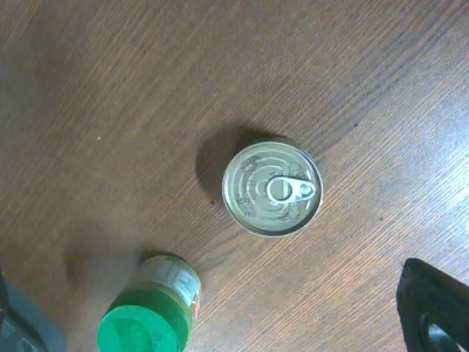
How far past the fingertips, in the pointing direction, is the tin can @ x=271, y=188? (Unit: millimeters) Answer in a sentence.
The tin can @ x=271, y=188 is 178 mm ahead.
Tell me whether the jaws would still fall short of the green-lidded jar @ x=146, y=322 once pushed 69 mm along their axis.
Yes.
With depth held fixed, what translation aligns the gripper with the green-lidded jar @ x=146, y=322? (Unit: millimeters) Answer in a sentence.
You'd go 43 mm left and 162 mm down.
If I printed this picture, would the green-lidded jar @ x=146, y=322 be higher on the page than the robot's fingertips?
No.
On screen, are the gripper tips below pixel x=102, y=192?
Yes.
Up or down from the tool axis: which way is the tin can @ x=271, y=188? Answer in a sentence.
It's down.
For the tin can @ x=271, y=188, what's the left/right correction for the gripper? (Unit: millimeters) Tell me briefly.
Roughly 50 mm right.
